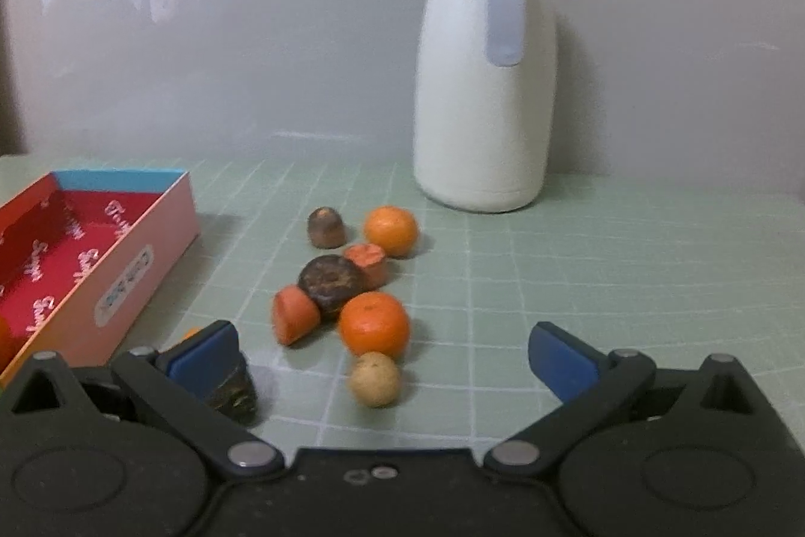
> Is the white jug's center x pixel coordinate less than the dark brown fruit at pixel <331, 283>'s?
no
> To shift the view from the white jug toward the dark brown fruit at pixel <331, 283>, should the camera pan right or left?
left
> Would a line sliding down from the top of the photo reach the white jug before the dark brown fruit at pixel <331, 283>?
yes
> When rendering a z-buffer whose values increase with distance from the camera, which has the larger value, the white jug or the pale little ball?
the white jug
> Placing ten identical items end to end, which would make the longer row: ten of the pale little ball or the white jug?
the white jug
